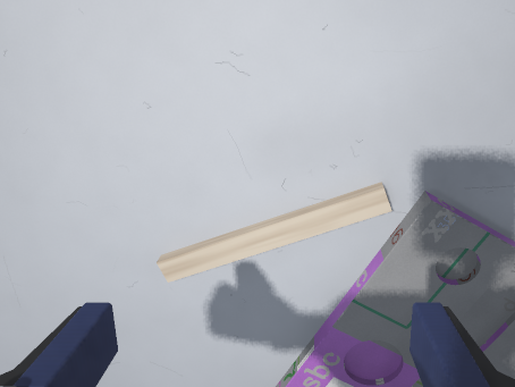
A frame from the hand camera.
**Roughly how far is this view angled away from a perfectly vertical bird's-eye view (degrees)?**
25

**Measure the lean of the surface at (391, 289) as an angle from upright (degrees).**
90

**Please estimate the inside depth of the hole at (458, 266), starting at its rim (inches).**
0.2

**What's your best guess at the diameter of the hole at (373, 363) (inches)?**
1.3

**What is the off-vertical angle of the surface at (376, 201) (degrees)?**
90

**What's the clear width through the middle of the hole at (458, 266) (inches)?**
0.8

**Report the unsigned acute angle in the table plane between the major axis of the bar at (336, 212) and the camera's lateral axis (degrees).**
23

